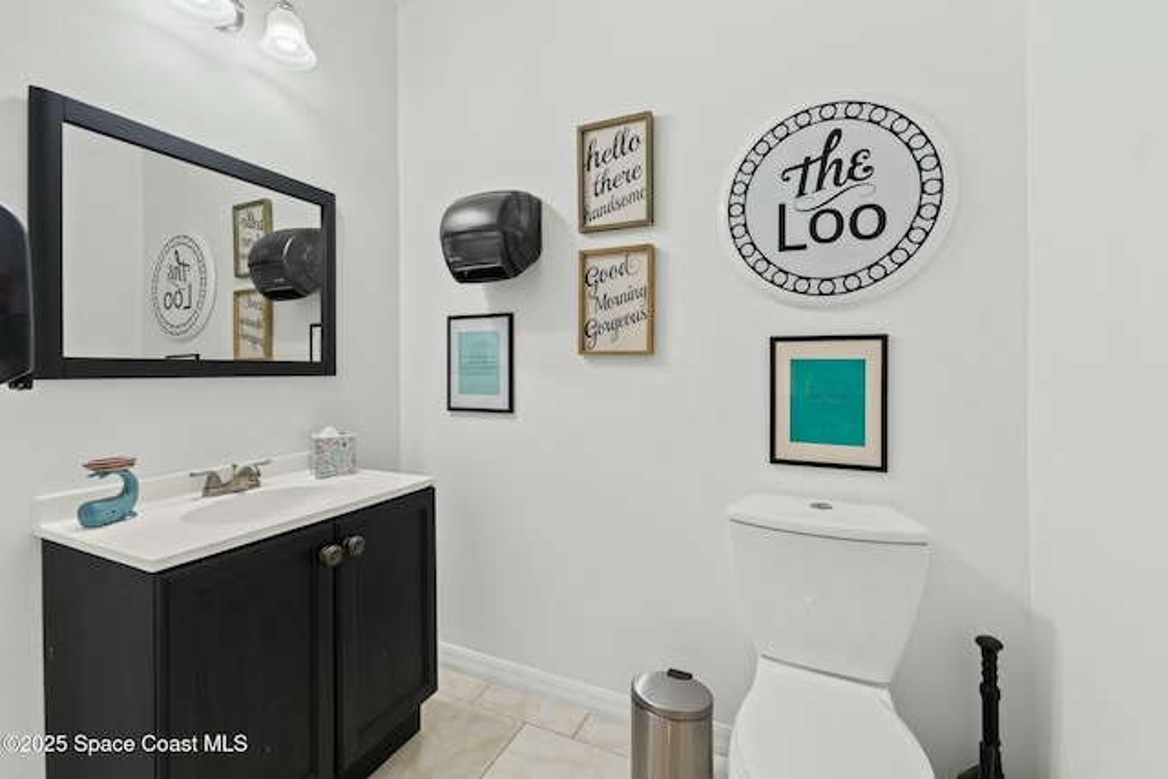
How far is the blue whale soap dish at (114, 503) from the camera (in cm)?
122.2
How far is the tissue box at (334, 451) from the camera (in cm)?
177.3
